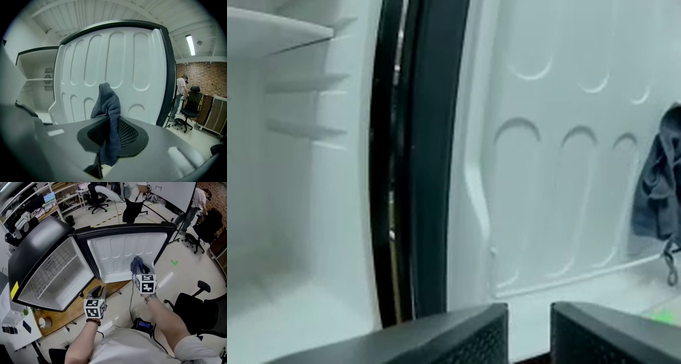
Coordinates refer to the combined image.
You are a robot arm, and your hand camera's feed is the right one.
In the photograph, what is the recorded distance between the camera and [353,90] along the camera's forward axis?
0.184m

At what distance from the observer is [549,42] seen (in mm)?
175

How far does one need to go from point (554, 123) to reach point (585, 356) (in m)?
0.167

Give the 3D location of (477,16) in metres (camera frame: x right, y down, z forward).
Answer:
(0.010, -0.101, 0.146)

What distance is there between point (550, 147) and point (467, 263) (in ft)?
0.366

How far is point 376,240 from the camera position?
0.222m

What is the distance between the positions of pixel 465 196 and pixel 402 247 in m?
0.067

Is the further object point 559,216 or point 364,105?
point 559,216

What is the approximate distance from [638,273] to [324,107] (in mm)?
373

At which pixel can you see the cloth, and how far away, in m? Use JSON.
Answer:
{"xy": [673, 189], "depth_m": 0.205}

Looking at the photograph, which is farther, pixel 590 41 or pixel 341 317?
pixel 341 317

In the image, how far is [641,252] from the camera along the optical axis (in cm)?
27.1

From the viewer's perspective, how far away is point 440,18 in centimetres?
14.5

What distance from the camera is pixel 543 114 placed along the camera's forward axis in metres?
0.192

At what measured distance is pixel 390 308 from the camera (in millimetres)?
238

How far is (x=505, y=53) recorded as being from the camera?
0.172 m

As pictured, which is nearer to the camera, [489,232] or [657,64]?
[489,232]

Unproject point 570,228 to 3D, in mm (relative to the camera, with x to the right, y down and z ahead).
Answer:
(108, 45, 230)
